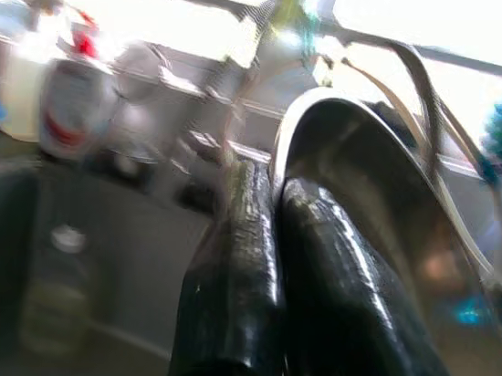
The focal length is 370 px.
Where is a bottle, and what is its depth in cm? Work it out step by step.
Pixel: (57, 305)
Edge pixels: (29, 285), (89, 296)
Size in pixels = sqrt((89 - 29)^2 + (296 - 285)^2) = 61 px
Physical size: about 7.2 cm
Depth = focal length * physical size / size in pixels = 370 * 7.2 / 61 = 43.7 cm
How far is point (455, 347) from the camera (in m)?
0.18
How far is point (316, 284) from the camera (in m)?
0.06
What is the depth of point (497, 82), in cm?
45.5
